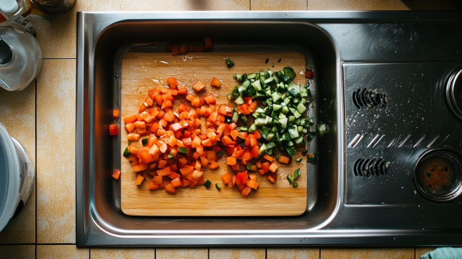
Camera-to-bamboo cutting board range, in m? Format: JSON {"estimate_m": 0.670}
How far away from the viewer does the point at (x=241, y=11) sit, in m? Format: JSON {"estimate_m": 0.633}
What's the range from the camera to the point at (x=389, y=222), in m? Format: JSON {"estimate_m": 0.632}
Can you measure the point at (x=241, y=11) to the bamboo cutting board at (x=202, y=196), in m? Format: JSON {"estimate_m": 0.311}
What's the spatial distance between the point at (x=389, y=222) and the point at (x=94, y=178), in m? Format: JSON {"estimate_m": 0.476}
